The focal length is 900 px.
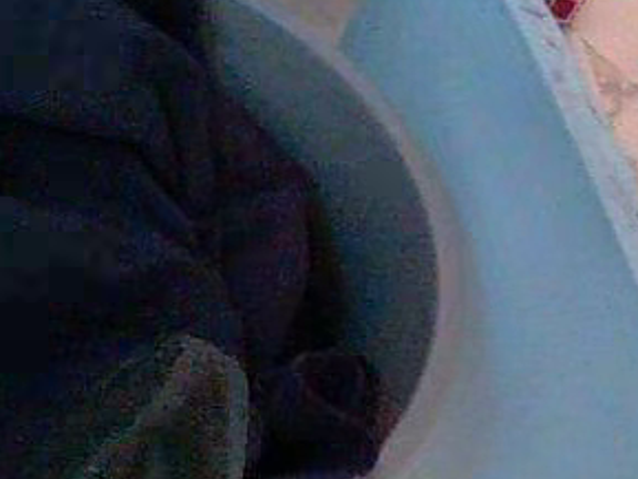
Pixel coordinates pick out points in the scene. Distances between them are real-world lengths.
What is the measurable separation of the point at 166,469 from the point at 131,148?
1.183 feet

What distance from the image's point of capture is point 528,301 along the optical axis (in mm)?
430

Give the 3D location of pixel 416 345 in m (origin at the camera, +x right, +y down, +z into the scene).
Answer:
(0.045, 0.048, 0.404)

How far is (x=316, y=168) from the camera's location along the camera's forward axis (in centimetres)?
49.9

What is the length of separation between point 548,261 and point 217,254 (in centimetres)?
15.6

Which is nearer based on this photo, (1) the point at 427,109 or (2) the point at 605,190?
(2) the point at 605,190

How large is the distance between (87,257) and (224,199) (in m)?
0.087

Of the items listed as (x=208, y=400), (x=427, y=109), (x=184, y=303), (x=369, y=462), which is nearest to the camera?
(x=208, y=400)

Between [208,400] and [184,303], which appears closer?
[208,400]

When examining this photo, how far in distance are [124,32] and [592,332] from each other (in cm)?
24.8

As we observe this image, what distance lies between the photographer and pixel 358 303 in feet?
1.531

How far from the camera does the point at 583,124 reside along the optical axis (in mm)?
420

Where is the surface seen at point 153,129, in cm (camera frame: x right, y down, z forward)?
(-7.3, -4.9, 42.8)

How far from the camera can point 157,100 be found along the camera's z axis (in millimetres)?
432

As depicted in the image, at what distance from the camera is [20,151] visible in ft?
1.324

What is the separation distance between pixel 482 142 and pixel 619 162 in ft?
0.266

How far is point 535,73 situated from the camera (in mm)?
439

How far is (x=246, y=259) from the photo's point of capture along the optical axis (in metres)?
0.423

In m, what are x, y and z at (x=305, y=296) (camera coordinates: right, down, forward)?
(-0.006, 0.030, 0.463)

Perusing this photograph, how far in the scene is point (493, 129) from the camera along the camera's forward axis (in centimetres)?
46.2

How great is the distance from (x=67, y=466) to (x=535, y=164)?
1.266ft

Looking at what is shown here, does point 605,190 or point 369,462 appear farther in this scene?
point 605,190

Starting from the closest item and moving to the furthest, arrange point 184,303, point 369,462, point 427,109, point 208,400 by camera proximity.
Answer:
point 208,400 → point 369,462 → point 184,303 → point 427,109
